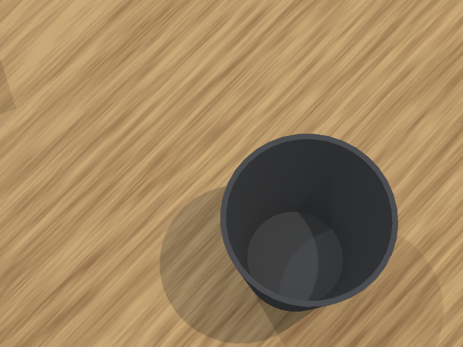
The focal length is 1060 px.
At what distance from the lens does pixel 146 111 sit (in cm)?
66.5

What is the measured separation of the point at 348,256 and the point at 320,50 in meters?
0.140

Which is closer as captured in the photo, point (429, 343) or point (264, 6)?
point (429, 343)

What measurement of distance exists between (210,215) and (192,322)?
0.217 feet

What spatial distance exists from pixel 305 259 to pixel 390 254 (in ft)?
0.355

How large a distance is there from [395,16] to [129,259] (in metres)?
0.232

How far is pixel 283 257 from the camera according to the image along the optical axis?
636mm

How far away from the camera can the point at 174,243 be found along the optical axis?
0.642 meters

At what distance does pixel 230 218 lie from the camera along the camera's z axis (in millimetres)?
556

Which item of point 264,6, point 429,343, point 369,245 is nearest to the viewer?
point 369,245

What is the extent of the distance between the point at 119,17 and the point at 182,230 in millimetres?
147

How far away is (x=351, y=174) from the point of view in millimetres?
570

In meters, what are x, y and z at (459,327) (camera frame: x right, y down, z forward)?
(0.136, 0.091, 0.630)

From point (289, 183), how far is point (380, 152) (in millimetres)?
84

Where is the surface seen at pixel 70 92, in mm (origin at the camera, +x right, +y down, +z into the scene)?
(-102, -51, 668)

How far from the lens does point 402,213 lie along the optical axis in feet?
2.129

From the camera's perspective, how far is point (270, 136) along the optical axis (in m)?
0.662

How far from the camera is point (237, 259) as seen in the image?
1.758 ft

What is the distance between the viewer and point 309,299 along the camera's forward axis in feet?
2.065

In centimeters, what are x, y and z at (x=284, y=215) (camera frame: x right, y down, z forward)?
(3.2, 2.5, 64.4)

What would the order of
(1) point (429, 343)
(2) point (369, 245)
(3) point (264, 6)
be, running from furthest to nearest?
(3) point (264, 6) → (1) point (429, 343) → (2) point (369, 245)

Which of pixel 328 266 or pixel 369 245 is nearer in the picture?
pixel 369 245

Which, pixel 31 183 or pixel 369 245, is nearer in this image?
pixel 369 245
